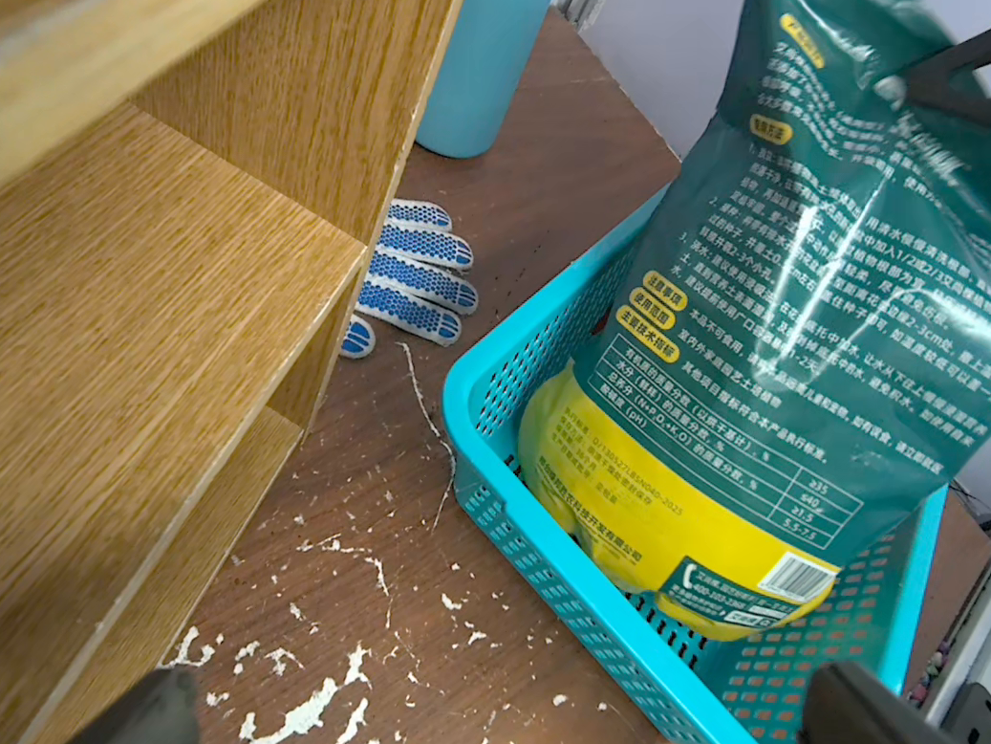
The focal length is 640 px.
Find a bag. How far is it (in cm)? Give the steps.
Position in the image: (817, 345)
Edge pixels: (671, 615), (927, 113)
Apparent span = sqrt((927 - 671)^2 + (615 - 113)^2) = 564 px
Real span ≈ 26.6 cm
Depth = focal length * real span / apparent span = 640 * 26.6 / 564 = 30.2 cm
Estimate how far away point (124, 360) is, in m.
0.191
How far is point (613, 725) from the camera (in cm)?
36.4
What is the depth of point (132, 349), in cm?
19.3
